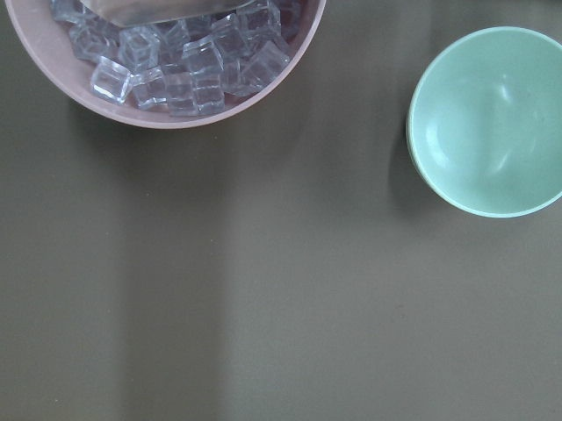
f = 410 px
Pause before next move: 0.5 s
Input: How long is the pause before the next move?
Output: 0.5 s
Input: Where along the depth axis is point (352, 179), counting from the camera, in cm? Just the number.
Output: 35.0
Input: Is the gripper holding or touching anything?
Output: No gripper fingers can be clearly made out, so it isn't clear whether it is holding or touching anything.
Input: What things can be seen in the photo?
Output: A pink bowl of clear cubes, a smooth greyish object over the cubes, and an empty pale green bowl, all on a grey surface.
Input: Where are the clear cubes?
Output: In the pink bowl
